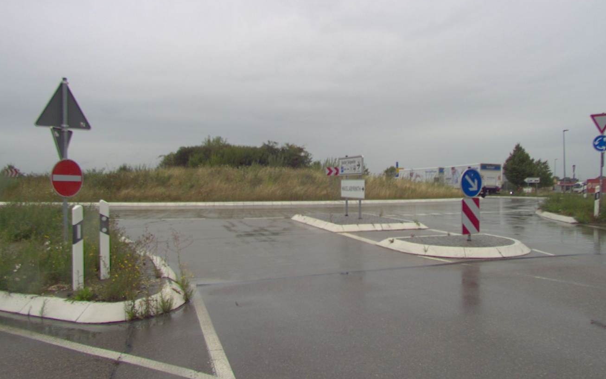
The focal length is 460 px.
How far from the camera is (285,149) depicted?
45.3m

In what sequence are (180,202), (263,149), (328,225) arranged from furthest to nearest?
(263,149), (180,202), (328,225)

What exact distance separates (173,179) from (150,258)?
2536 cm

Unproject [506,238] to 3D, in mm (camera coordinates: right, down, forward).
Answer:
(4501, 1052, 10235)

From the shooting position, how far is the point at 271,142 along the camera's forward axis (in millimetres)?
45912

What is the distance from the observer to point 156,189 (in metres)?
27.6

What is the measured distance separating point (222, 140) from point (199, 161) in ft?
40.2

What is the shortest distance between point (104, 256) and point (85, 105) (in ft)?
8.45

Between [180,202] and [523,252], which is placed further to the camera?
[180,202]

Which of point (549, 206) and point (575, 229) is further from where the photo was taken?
point (549, 206)

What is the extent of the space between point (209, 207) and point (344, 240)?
12.8 m

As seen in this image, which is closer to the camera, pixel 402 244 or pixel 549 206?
pixel 402 244

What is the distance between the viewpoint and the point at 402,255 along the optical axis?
9.29 m

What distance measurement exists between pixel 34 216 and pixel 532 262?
1105 centimetres

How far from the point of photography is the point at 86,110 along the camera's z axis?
7220 millimetres

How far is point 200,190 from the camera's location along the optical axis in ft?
87.1

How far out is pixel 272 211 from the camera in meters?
25.9

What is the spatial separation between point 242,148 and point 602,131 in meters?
31.1

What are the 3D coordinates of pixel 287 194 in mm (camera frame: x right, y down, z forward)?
(-911, 266, 26678)

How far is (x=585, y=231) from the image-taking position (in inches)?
648

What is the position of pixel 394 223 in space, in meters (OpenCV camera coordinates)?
(2.73, 0.99, 13.75)

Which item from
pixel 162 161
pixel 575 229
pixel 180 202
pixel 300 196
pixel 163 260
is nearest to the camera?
pixel 163 260

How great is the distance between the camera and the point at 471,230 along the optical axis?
9723mm
